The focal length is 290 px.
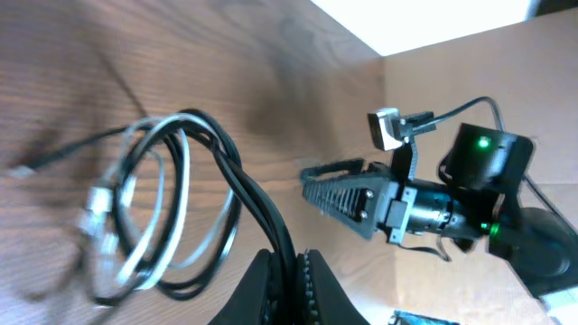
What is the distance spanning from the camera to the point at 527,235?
26.0 cm

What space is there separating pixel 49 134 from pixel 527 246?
0.406 metres

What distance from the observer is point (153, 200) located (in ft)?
0.932

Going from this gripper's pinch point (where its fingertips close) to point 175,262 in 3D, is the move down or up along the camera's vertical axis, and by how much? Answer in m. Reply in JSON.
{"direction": "down", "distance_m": 0.069}

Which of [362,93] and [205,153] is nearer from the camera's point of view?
[205,153]

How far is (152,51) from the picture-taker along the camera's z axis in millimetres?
288

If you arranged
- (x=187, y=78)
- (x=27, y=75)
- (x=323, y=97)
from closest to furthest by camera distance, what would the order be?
1. (x=27, y=75)
2. (x=187, y=78)
3. (x=323, y=97)

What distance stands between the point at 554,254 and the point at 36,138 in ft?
1.395

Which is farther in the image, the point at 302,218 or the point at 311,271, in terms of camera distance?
the point at 302,218

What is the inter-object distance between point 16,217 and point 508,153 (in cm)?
40.6

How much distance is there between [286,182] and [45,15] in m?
0.338

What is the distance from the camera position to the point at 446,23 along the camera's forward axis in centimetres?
73.0

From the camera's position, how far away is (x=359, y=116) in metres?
0.742

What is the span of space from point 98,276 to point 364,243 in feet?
2.009

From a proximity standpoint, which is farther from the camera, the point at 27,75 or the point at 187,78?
the point at 187,78

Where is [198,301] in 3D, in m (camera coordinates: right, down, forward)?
(-0.102, 0.153, 0.321)

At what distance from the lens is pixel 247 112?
15.70 inches

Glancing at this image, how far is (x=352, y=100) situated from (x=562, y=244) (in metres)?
0.513

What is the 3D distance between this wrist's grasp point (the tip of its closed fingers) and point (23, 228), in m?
0.217

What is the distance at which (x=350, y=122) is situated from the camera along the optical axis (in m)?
0.696

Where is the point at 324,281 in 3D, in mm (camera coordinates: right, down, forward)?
(8, 29, 72)

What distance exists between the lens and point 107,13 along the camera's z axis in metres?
0.255

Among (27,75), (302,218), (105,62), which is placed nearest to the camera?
(27,75)

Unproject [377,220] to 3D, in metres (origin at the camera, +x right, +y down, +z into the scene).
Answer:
(0.083, 0.056, 0.282)

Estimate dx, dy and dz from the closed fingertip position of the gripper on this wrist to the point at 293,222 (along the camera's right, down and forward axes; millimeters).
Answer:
(6, 64, 385)

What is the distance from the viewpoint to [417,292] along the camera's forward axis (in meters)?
0.912

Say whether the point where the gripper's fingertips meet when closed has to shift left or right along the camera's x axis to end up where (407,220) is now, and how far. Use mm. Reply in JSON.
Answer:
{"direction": "right", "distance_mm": 113}
